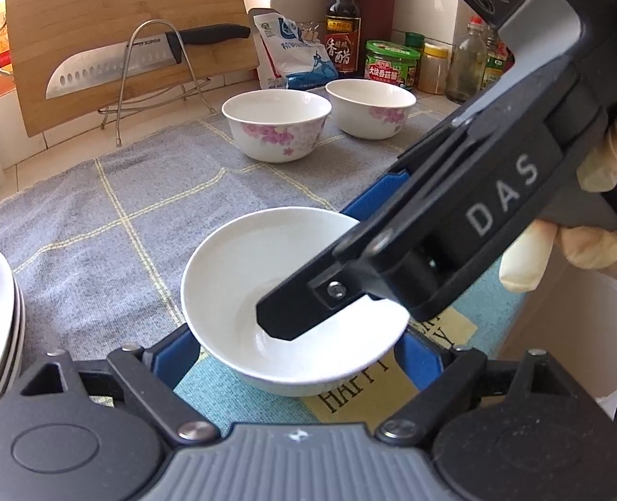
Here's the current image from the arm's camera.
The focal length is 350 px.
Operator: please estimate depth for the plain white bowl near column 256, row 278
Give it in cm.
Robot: 19.1 centimetres
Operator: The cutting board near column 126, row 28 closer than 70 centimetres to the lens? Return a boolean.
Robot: True
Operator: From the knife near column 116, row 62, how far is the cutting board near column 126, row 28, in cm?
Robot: 5.5 centimetres
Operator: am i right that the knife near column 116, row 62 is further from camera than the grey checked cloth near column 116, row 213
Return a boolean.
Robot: True
